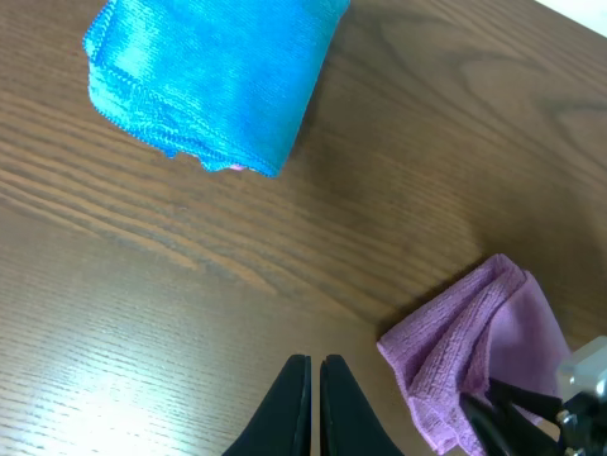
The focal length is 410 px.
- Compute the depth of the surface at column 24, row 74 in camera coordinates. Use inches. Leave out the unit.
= 12.1
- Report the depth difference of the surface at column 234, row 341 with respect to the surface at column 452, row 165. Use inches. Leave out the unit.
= -2.0
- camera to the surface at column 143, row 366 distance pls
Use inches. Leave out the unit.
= 12.2
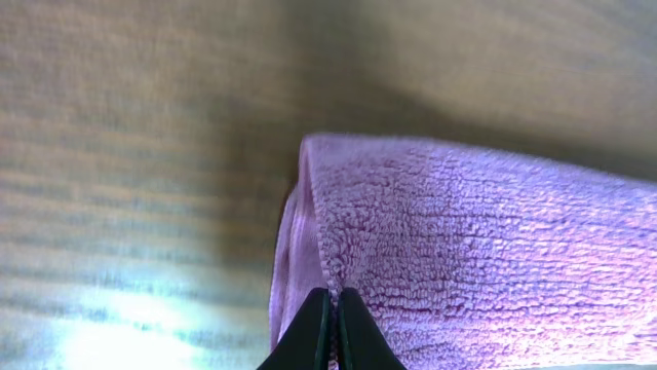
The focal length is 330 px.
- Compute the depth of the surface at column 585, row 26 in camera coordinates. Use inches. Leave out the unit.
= 8.7
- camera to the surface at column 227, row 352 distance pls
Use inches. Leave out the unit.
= 6.0
